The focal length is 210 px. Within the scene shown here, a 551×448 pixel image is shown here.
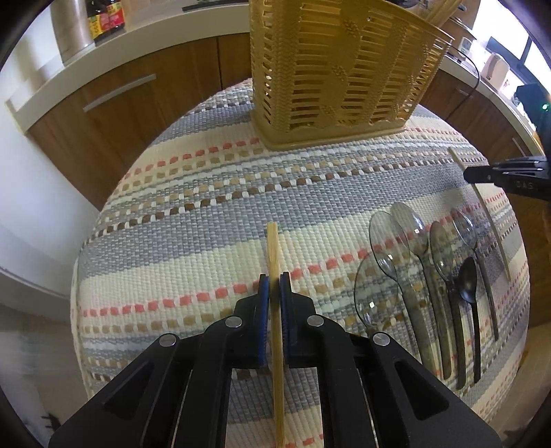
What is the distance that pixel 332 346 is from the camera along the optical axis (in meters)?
0.061

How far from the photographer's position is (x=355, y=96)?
13.8 cm

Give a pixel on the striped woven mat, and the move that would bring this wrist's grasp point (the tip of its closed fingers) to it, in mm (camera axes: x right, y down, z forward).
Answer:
(206, 192), offset (-54, -63, 27)

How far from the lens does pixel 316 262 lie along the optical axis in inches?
5.55

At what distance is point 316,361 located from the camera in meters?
0.063

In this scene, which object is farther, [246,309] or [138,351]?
[138,351]

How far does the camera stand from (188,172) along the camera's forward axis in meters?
0.165

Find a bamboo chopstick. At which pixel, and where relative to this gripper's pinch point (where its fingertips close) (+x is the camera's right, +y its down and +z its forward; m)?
(272, 248), offset (-0.002, -0.021, 0.008)

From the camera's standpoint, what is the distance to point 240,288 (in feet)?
0.431

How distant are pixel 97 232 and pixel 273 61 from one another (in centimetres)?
19.4

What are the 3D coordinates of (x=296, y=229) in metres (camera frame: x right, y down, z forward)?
(0.015, 0.001, 0.150)

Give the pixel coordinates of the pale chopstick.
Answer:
[490,220]

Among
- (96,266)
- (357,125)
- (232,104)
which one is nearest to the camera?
(96,266)

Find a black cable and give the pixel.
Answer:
[479,78]

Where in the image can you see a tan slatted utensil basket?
(344, 69)

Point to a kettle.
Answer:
(496,67)

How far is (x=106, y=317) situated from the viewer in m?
0.113

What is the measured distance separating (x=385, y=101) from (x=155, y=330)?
10.45 inches

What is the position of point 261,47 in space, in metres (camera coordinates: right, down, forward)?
(-0.010, -0.126, 0.106)

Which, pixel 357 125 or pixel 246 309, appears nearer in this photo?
pixel 246 309

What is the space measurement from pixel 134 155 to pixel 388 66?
0.443 metres

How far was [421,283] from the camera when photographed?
0.136 metres

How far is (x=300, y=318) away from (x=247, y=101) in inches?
8.90
